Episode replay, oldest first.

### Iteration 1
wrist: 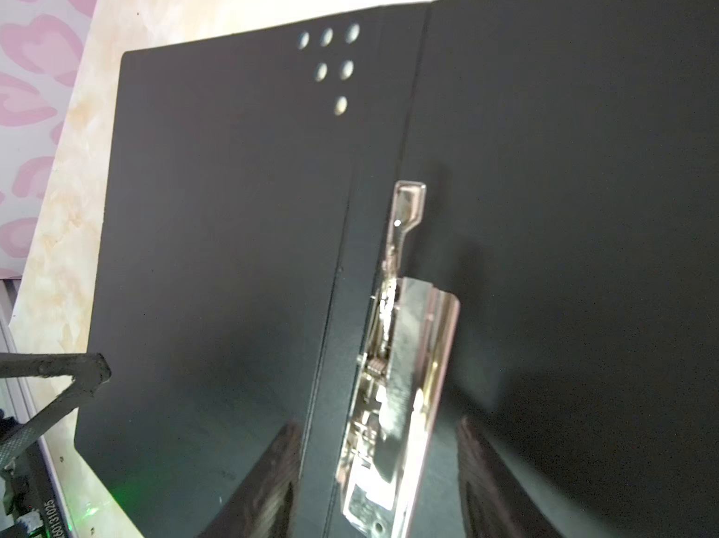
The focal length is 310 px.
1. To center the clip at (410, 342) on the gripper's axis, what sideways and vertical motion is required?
Right by 0.014 m and up by 0.010 m.

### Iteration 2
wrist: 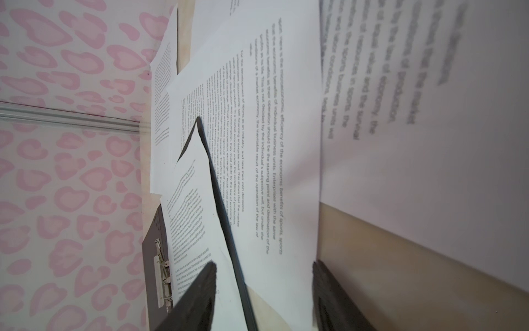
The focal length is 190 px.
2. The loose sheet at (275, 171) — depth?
0.125 m.

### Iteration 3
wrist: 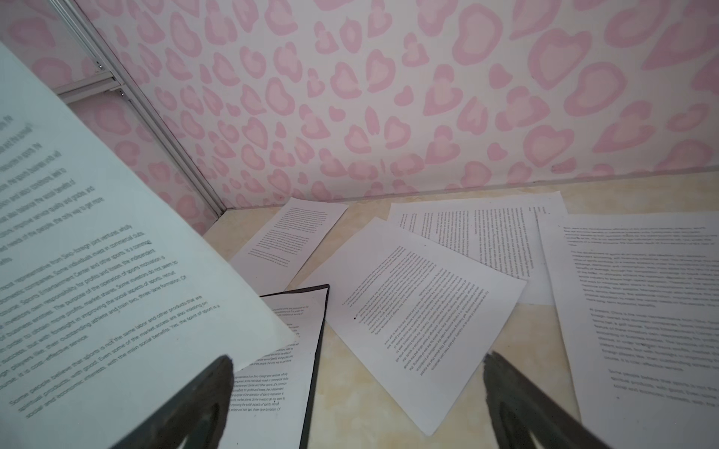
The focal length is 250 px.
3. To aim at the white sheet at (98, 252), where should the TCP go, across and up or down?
Left by 0.159 m and up by 0.003 m.

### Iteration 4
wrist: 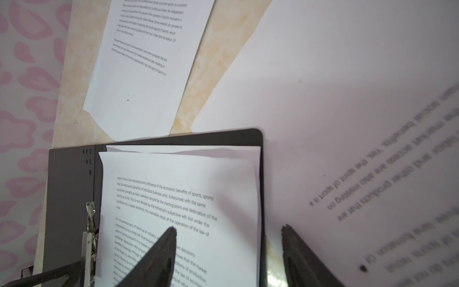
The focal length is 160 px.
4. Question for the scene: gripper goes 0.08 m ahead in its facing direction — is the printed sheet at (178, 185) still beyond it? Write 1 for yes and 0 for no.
0
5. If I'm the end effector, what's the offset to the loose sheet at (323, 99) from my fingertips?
Right by 0.055 m, up by 0.067 m and forward by 0.029 m.

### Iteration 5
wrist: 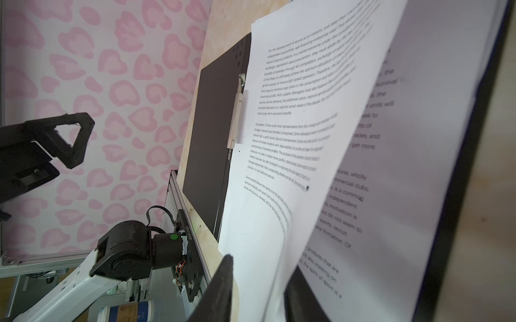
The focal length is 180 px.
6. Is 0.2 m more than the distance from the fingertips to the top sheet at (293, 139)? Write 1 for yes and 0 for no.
1
